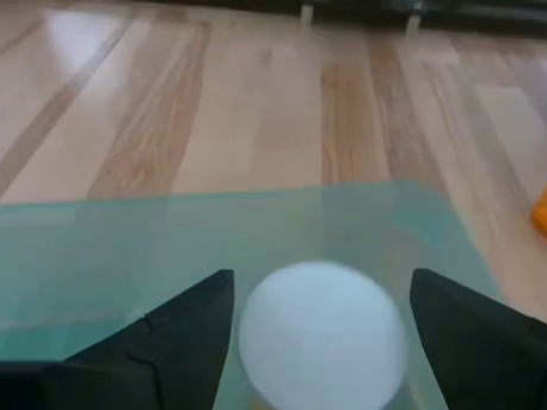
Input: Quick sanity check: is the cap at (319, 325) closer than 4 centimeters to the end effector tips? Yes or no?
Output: yes
